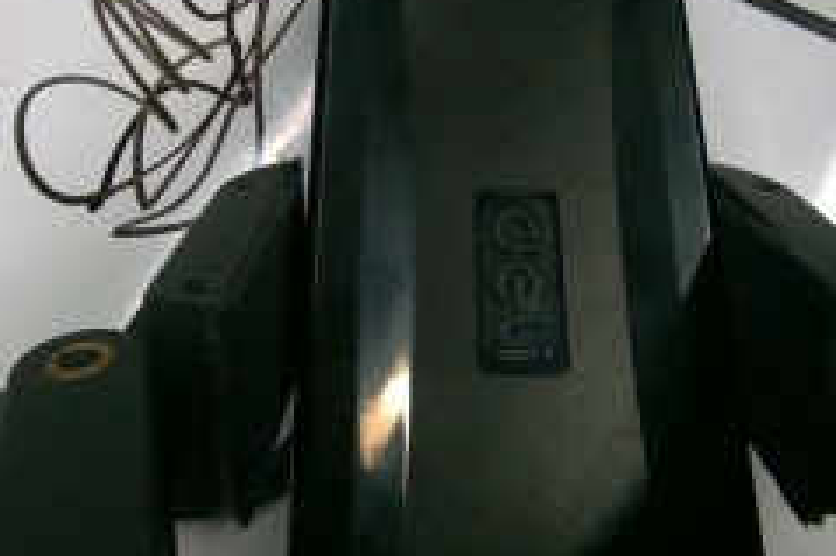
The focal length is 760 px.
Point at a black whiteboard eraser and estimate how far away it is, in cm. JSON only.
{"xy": [501, 187], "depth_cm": 8.2}
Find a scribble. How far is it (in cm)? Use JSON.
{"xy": [215, 15], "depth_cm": 13.5}
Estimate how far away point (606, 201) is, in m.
0.08
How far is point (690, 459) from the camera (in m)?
0.07
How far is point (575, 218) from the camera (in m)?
0.08
